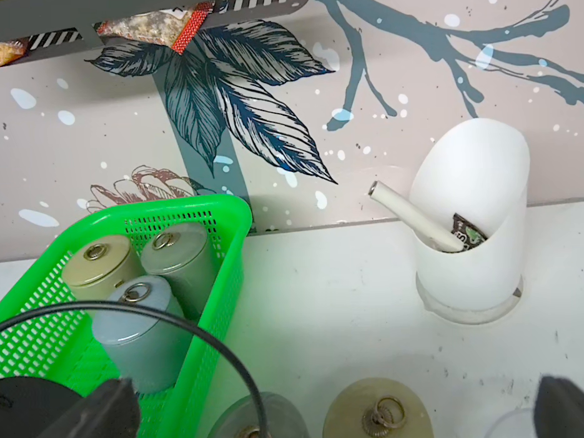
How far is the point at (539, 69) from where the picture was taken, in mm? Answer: 503 mm.
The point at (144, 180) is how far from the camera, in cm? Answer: 69.1 cm.
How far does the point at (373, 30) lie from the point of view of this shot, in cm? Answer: 50.8 cm.
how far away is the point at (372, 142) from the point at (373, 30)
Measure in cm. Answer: 15.0 cm.
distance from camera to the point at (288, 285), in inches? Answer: 22.3 in.
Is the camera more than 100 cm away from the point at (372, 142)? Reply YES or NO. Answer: NO.
